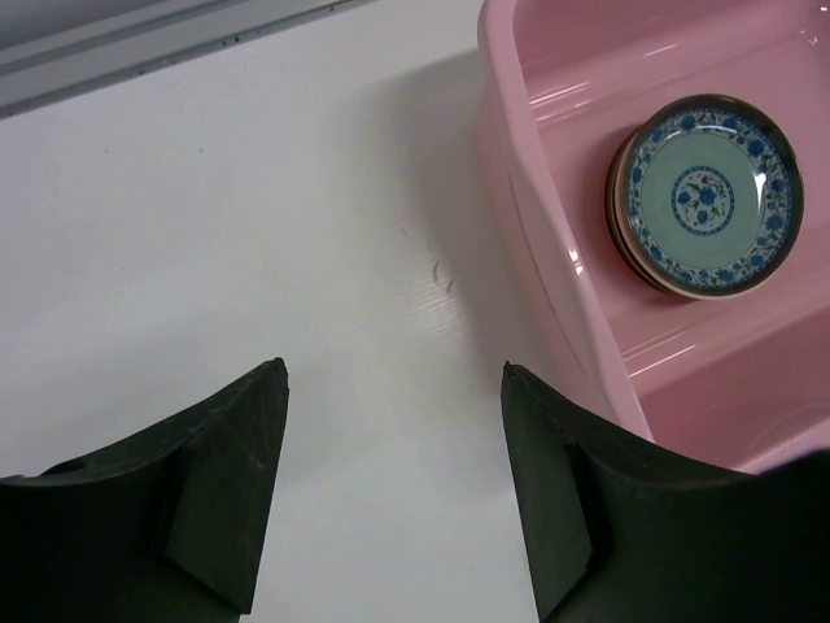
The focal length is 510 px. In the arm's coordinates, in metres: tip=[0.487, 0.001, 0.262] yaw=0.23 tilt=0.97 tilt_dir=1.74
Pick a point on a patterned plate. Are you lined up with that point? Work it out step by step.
Patterned plate: pixel (707, 195)
Where the gripper would land if it went straight down: (380, 365)
Offset right in the picture ≈ 0.246 m
Offset up in the picture ≈ 0.127 m
Picture right, in the arm's axes = (cos(yaw), sin(yaw)) = (cos(0.23), sin(0.23)) = (0.974, 0.228)
Picture up, in the arm's axes = (-sin(yaw), cos(yaw)) = (-0.228, 0.974)
Move = offset right × picture right + offset up × picture up = 0.246 × (0.974, 0.228) + 0.127 × (-0.228, 0.974) = (0.211, 0.180) m
New position = tip + move = (0.487, 0.001) + (0.211, 0.180) = (0.698, 0.181) m
Length of the move = √(0.211² + 0.180²) = 0.277 m
Lined up (within 0.02 m)? 0.277 ≥ 0.02, so no
